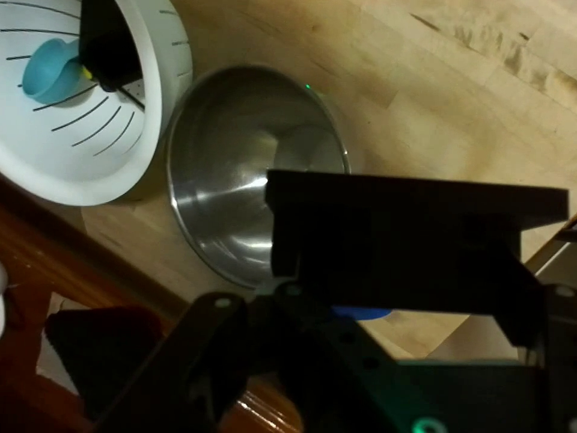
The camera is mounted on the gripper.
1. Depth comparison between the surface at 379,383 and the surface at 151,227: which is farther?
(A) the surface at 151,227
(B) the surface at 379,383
(A) the surface at 151,227
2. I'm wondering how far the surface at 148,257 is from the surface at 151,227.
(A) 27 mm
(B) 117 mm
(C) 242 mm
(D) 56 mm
(D) 56 mm
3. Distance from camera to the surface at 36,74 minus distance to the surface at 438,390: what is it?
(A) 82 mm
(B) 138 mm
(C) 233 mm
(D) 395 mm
(D) 395 mm
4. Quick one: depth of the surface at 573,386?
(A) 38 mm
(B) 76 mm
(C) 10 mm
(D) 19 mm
(B) 76 mm
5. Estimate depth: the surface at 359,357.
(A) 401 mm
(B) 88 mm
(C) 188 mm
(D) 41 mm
(B) 88 mm
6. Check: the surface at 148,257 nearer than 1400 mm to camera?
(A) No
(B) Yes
(B) Yes
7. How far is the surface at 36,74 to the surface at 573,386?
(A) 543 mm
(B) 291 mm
(A) 543 mm
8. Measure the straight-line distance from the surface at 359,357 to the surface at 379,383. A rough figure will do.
10 mm
